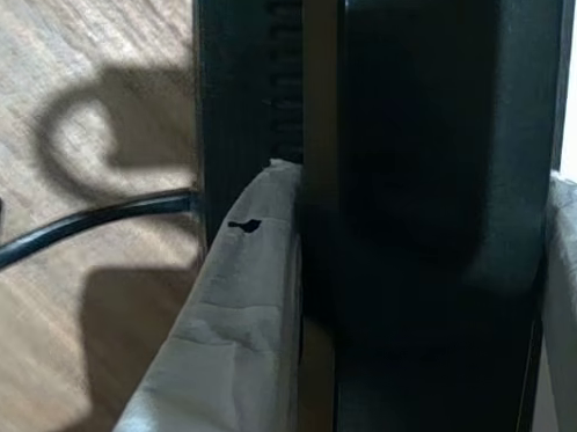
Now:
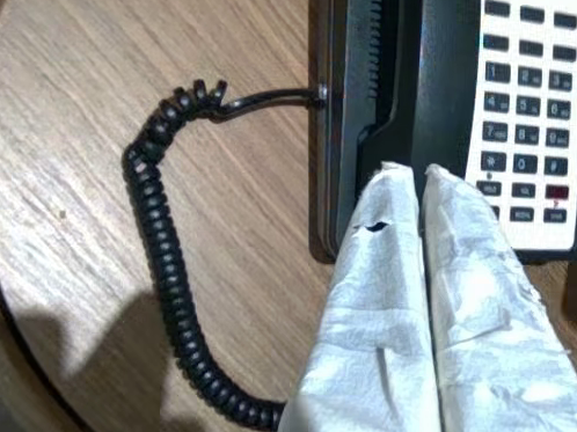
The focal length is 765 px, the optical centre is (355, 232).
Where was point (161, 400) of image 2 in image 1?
out of view
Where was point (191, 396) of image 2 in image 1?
out of view
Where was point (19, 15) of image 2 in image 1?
out of view
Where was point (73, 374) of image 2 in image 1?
out of view
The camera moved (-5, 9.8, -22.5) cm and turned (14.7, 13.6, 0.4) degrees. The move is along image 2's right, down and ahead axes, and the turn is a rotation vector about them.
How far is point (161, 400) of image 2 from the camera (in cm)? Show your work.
Same point in image 1: out of view, so can't triangulate
Depth ≈ 36.3 cm
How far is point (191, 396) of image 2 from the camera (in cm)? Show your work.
Same point in image 1: out of view, so can't triangulate
Depth ≈ 37.0 cm
